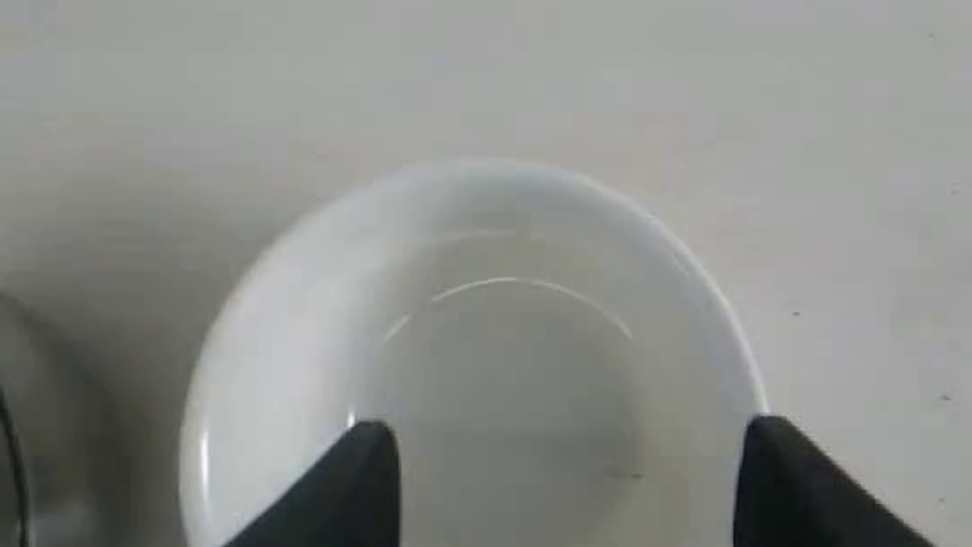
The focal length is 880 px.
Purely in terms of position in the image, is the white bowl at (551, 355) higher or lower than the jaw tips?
Higher
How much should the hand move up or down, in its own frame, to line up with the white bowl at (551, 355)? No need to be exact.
39 mm down
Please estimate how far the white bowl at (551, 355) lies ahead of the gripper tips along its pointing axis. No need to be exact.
Approximately 111 mm
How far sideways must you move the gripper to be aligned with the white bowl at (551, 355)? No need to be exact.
4 mm left
